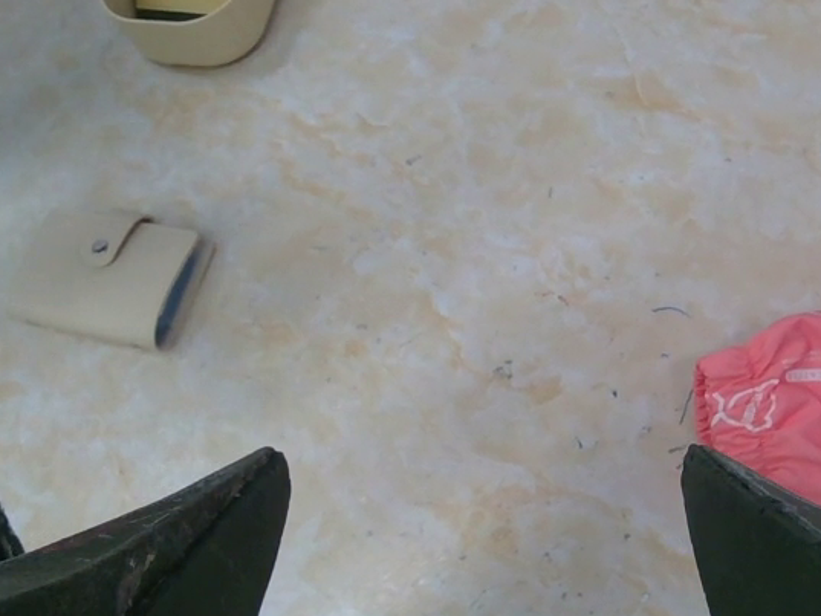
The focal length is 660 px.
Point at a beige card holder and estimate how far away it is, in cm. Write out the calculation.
Location: (112, 266)
Endpoints: (24, 253), (193, 296)
Size in pixels = sqrt((193 - 24)^2 + (296 - 253)^2) = 174 px
Physical size ≈ 11.0 cm
Depth = focal length * physical size / size in pixels = 660 * 11.0 / 174 = 41.7 cm
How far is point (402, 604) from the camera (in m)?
0.332
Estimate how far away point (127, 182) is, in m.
0.432
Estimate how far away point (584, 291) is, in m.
0.381
